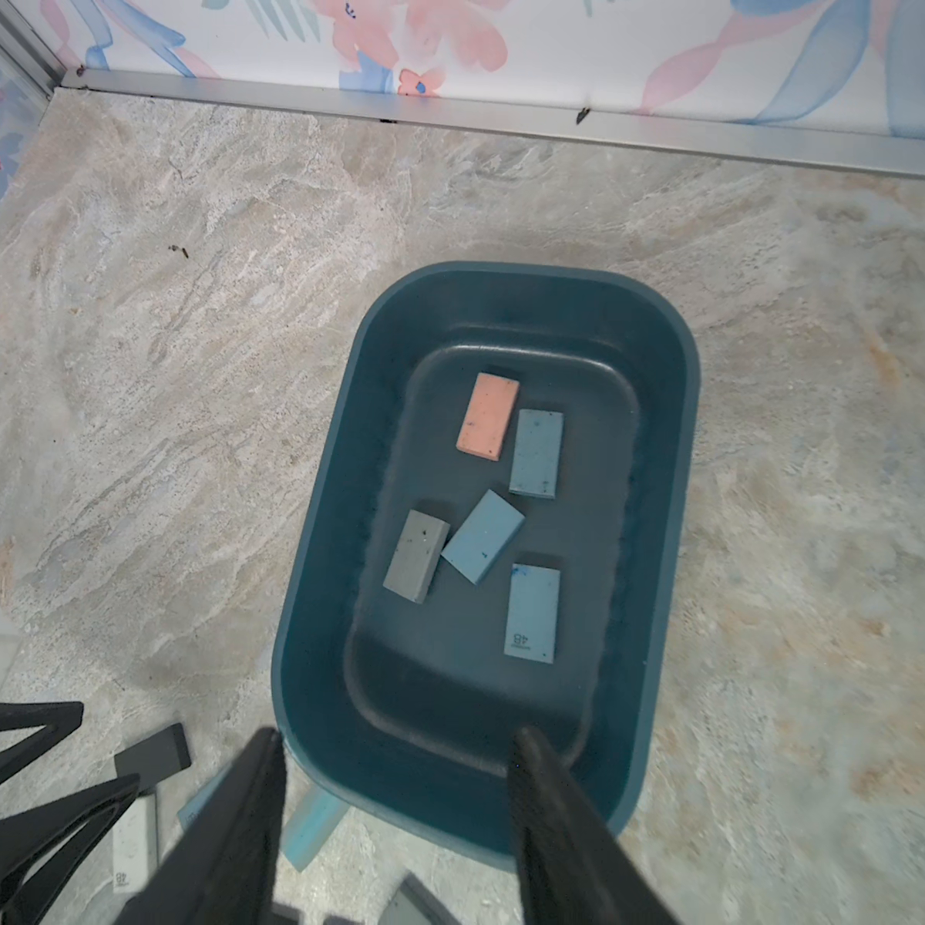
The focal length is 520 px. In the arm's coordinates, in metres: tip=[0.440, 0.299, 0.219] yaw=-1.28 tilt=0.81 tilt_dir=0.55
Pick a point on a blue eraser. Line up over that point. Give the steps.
Blue eraser: at (492, 522)
Spot straight below the gripper: (498, 682)
Gap right in the image ≈ 0.002 m
Gap up in the image ≈ 0.077 m
Image right, in the arm's axes = (cos(yaw), sin(yaw)) = (cos(-1.28), sin(-1.28)) = (0.287, -0.958)
Image up, in the arm's axes = (-sin(yaw), cos(yaw)) = (0.958, 0.287)
Move = gap right × image right + gap up × image up = 0.002 × (0.287, -0.958) + 0.077 × (0.958, 0.287) = (0.074, 0.020) m
Goal = tip + move = (0.440, 0.299) + (0.074, 0.020) = (0.514, 0.319) m
Distance to move = √(0.074² + 0.020²) = 0.077 m
Already lined up (within 0.02 m)? 0.077 ≥ 0.02, so no
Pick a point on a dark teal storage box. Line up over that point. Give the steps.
Dark teal storage box: at (405, 698)
Spot straight below the gripper: (498, 682)
Gap right in the image ≈ -0.051 m
Gap up in the image ≈ -0.009 m
Image right, in the arm's axes = (cos(yaw), sin(yaw)) = (cos(-1.28), sin(-1.28)) = (0.287, -0.958)
Image up, in the arm's axes = (-sin(yaw), cos(yaw)) = (0.958, 0.287)
Move = gap right × image right + gap up × image up = -0.051 × (0.287, -0.958) + (-0.009) × (0.958, 0.287) = (-0.023, 0.046) m
Goal = tip + move = (0.440, 0.299) + (-0.023, 0.046) = (0.417, 0.345) m
Distance to move = √((-0.023)² + 0.046²) = 0.051 m
Already lined up (within 0.02 m)? 0.051 ≥ 0.02, so no
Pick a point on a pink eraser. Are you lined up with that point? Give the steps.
Pink eraser: at (492, 396)
Spot straight below the gripper: (498, 682)
Gap right in the image ≈ 0.006 m
Gap up in the image ≈ 0.144 m
Image right, in the arm's axes = (cos(yaw), sin(yaw)) = (cos(-1.28), sin(-1.28)) = (0.287, -0.958)
Image up, in the arm's axes = (-sin(yaw), cos(yaw)) = (0.958, 0.287)
Move = gap right × image right + gap up × image up = 0.006 × (0.287, -0.958) + 0.144 × (0.958, 0.287) = (0.140, 0.036) m
Goal = tip + move = (0.440, 0.299) + (0.140, 0.036) = (0.580, 0.335) m
Distance to move = √(0.140² + 0.036²) = 0.145 m
Lined up (within 0.02 m)? 0.145 ≥ 0.02, so no
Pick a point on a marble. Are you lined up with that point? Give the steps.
Marble: at (914, 749)
Spot straight below the gripper: (498, 682)
Gap right in the image ≈ 0.179 m
Gap up in the image ≈ -0.022 m
Image right, in the arm's axes = (cos(yaw), sin(yaw)) = (cos(-1.28), sin(-1.28)) = (0.287, -0.958)
Image up, in the arm's axes = (-sin(yaw), cos(yaw)) = (0.958, 0.287)
Move = gap right × image right + gap up × image up = 0.179 × (0.287, -0.958) + (-0.022) × (0.958, 0.287) = (0.030, -0.178) m
Goal = tip + move = (0.440, 0.299) + (0.030, -0.178) = (0.470, 0.121) m
Distance to move = √(0.030² + (-0.178)²) = 0.181 m
Lined up (within 0.02 m)? 0.181 ≥ 0.02, so no
